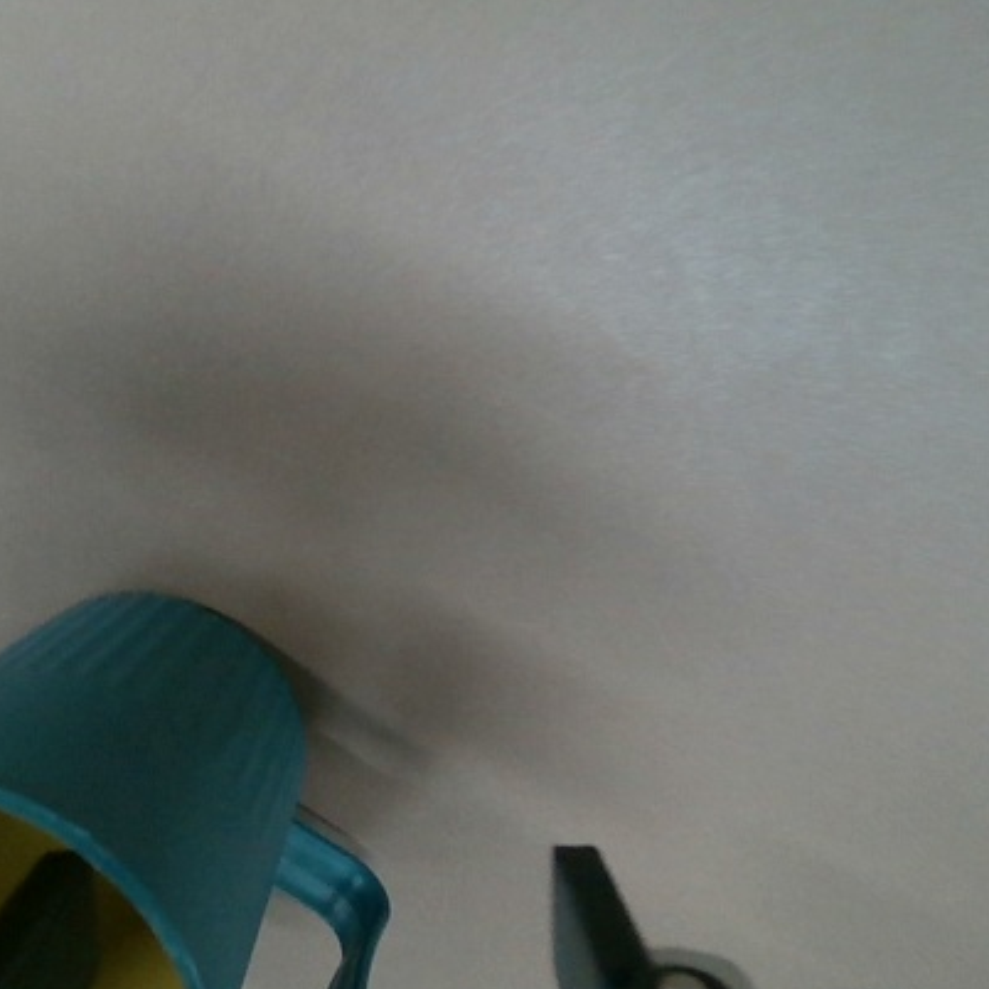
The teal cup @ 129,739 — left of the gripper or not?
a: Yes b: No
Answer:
a
